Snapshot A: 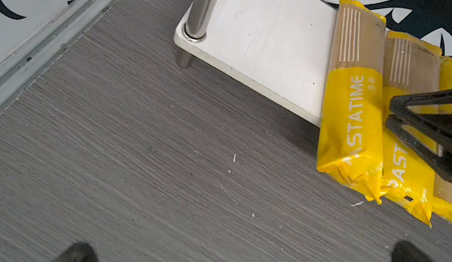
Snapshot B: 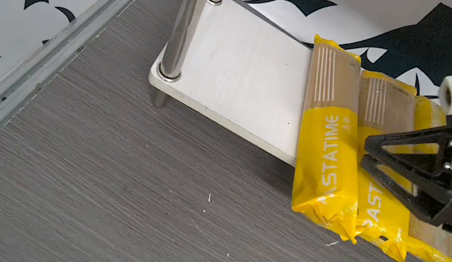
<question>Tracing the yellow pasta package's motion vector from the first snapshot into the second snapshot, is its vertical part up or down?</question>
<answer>down</answer>
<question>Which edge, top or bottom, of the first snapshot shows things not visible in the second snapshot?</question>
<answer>bottom</answer>
